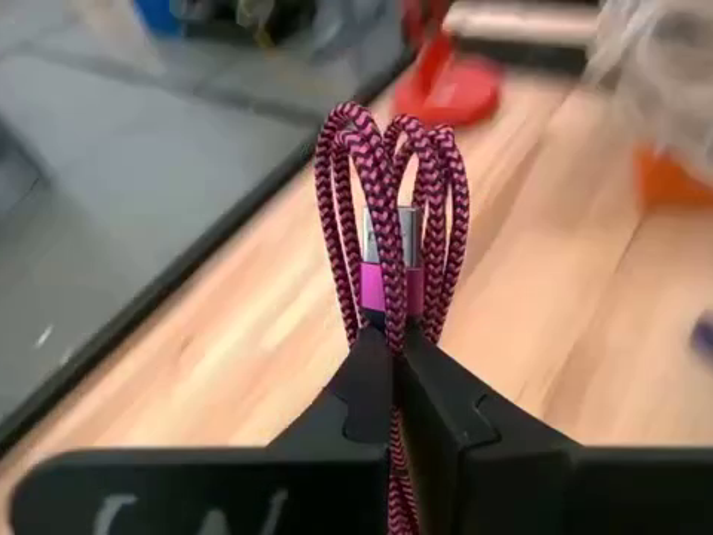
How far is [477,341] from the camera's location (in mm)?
420

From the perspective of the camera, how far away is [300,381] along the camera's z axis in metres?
0.429

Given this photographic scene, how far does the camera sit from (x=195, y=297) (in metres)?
0.522

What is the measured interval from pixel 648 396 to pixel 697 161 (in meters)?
0.199

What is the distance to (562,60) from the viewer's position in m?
0.668

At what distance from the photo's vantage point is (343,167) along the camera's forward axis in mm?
105

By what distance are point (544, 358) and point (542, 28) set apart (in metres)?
0.589

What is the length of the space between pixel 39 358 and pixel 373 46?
2281mm

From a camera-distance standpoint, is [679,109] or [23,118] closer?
[679,109]

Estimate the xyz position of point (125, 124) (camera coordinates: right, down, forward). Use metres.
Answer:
(-1.328, -0.823, 2.742)

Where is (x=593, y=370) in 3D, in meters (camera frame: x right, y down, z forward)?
(0.189, 0.082, 0.382)

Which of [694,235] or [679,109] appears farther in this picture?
[694,235]

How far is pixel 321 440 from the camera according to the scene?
6.1 centimetres

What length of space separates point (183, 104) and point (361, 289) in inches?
117.67

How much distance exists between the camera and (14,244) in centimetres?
218.4

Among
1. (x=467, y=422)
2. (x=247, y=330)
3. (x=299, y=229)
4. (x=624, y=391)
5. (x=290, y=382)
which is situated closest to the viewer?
(x=467, y=422)

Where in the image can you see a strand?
[392, 476]

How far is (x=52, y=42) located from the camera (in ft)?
12.781

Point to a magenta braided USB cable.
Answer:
(392, 195)
